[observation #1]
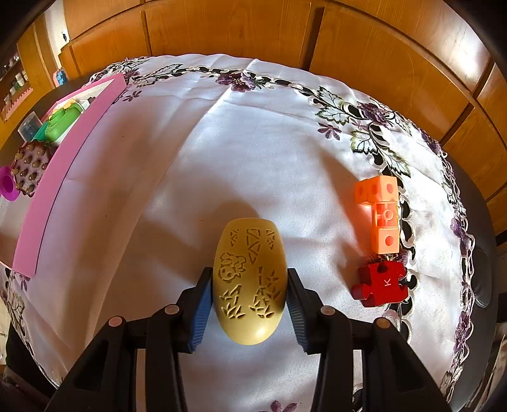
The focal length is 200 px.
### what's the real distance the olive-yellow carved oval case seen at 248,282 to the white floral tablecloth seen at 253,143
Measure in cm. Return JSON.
{"estimate_cm": 12.6}

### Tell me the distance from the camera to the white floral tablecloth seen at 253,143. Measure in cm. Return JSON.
{"estimate_cm": 17.0}

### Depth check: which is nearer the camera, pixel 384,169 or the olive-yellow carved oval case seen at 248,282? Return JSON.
{"estimate": "olive-yellow carved oval case seen at 248,282"}

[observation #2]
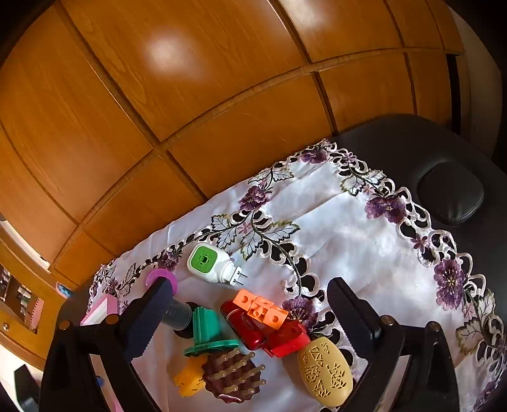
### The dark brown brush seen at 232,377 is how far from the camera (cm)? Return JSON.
{"estimate_cm": 13.9}

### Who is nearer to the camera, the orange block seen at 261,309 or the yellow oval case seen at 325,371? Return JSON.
{"estimate": "yellow oval case"}

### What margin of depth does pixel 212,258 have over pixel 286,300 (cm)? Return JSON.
{"estimate_cm": 5.0}

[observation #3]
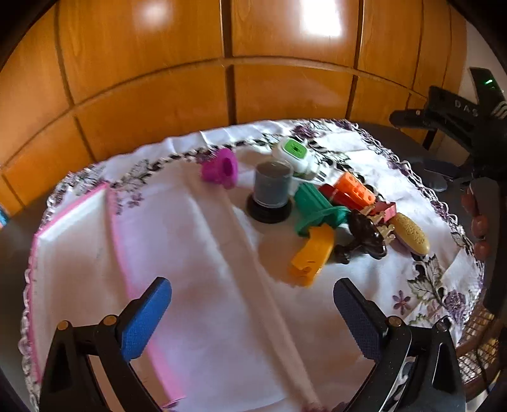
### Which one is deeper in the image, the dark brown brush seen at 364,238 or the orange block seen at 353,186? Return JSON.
{"estimate": "orange block"}

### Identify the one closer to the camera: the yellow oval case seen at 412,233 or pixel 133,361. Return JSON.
{"estimate": "pixel 133,361"}

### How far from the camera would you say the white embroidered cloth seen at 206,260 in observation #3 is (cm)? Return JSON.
{"estimate_cm": 20.0}

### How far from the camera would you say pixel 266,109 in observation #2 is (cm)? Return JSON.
{"estimate_cm": 37.8}

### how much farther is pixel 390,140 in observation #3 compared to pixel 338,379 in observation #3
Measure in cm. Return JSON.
{"estimate_cm": 30.5}

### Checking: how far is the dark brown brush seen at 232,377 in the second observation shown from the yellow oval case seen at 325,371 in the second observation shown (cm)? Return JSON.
{"estimate_cm": 8.4}

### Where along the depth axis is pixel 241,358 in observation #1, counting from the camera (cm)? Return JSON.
{"estimate_cm": 9.9}

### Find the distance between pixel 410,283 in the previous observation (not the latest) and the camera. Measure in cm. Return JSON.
{"estimate_cm": 14.9}

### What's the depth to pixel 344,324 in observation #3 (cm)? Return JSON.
{"estimate_cm": 15.3}

